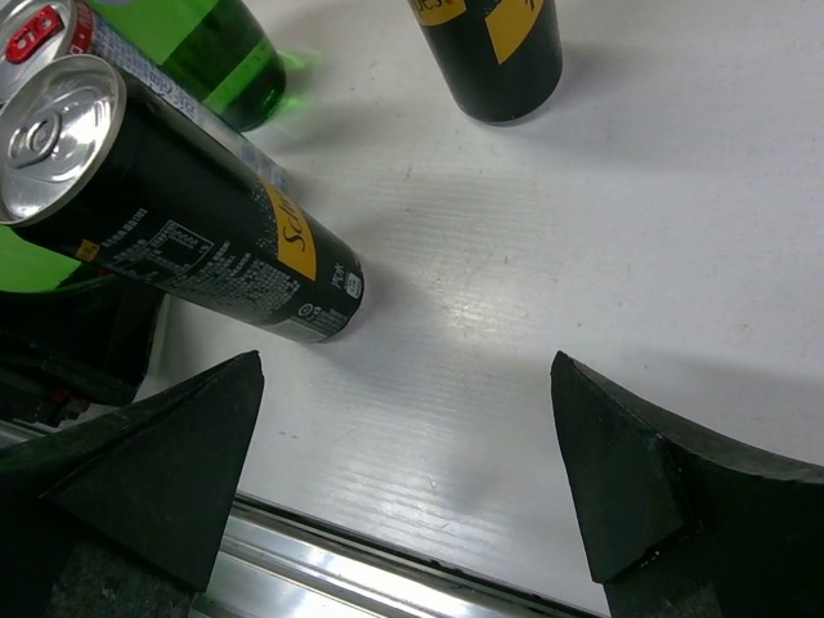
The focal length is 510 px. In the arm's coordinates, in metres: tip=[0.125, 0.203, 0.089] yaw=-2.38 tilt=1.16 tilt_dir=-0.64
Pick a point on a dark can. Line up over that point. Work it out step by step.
Dark can: at (112, 183)
Where the gripper would land: (482, 393)
Error right in the image ≈ -0.061 m
Error up in the image ≈ 0.045 m
Image right, in the arm's axes = (cos(yaw), sin(yaw)) = (cos(-2.38), sin(-2.38)) = (-0.724, -0.690)
Image up, in the arm's axes = (-sin(yaw), cos(yaw)) = (0.690, -0.724)
Move = error right × image right + error up × image up = -0.061 × (-0.724, -0.690) + 0.045 × (0.690, -0.724) = (0.075, 0.010) m
New position = tip + move = (0.125, 0.203) + (0.075, 0.010) = (0.200, 0.213) m
Distance to move = √(0.075² + 0.010²) = 0.076 m
Lined up before the move (within 0.02 m)? 0.076 ≥ 0.02, so no
